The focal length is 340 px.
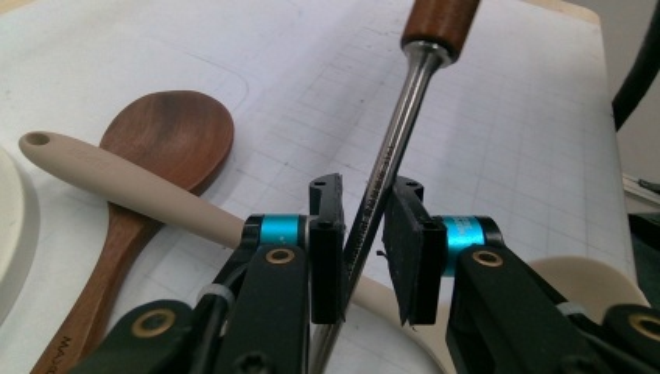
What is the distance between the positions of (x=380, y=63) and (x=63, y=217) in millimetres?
259

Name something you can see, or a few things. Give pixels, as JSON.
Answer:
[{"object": "metal shaft", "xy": [394, 133]}]

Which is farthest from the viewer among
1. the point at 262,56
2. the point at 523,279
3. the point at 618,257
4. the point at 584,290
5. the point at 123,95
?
the point at 262,56

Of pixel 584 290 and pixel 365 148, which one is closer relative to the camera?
pixel 584 290

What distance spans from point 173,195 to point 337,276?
115 mm

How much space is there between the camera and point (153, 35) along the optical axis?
28.9 cm

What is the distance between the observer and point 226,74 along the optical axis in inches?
10.58

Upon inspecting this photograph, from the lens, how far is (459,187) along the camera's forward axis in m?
0.22

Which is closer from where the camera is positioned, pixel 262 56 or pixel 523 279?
pixel 523 279

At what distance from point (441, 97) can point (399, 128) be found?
207mm

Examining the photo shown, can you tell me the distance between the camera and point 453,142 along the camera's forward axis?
0.25 m

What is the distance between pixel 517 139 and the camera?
0.26m

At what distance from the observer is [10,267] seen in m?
0.15

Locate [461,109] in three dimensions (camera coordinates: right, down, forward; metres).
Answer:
(0.107, -0.063, 0.276)

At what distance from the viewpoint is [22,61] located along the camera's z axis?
251 millimetres

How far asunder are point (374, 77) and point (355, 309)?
198 millimetres

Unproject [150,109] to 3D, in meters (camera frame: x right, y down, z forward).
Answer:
(-0.116, -0.049, 0.216)

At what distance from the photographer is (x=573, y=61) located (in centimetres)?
35.3
